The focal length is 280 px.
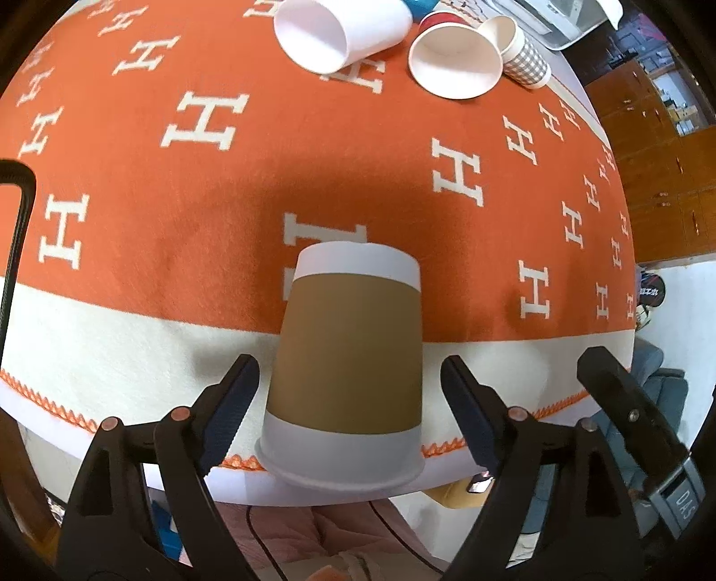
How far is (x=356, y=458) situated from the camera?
0.07 meters

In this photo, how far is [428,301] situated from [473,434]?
0.10 metres

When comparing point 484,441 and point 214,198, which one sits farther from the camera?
point 214,198

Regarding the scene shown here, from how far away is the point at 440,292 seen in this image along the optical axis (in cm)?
16.8

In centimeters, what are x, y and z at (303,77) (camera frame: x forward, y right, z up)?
(15.3, -3.4, 14.4)

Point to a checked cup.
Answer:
(523, 58)

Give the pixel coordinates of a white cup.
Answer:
(336, 31)

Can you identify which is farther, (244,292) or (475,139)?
(475,139)

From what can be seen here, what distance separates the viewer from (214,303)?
5.07 inches

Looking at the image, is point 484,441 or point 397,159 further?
point 397,159

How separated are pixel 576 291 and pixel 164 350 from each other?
35.9 centimetres

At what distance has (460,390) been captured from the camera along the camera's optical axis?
3.56 inches

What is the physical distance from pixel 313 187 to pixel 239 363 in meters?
0.10

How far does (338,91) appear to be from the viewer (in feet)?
0.52

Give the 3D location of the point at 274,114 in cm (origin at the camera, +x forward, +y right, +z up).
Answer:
(14.5, -4.8, 10.5)

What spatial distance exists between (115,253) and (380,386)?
0.502 feet

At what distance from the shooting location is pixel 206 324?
0.13 metres

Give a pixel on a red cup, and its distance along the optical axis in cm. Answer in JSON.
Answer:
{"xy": [452, 58], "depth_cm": 15.5}

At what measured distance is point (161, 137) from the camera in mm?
123

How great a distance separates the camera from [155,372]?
0.376ft
